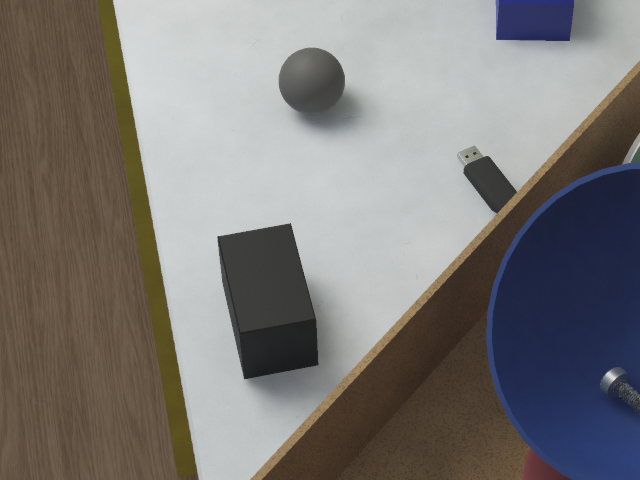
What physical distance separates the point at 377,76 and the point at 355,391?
0.280 metres

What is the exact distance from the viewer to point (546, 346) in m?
0.891

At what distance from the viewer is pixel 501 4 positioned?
1.079 m

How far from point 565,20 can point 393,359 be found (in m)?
0.300

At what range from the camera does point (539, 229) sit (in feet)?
2.854

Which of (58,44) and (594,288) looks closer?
(594,288)

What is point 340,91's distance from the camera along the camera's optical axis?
3.443 feet

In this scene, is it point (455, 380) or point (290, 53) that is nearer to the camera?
point (455, 380)

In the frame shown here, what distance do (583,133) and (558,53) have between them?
0.151 meters

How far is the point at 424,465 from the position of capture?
2.985 feet

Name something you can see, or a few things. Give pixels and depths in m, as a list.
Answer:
- plug (486,178): 1.020 m

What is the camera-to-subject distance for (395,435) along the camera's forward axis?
92.1cm

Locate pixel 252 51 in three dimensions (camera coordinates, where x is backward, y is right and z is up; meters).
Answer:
(-1.101, -0.042, 0.117)

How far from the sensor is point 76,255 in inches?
80.16

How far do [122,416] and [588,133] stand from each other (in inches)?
40.66

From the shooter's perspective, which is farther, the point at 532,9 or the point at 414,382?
the point at 532,9

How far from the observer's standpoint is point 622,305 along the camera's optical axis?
0.897m

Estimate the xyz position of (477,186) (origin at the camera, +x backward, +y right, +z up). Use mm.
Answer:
(-1020, 91, 31)
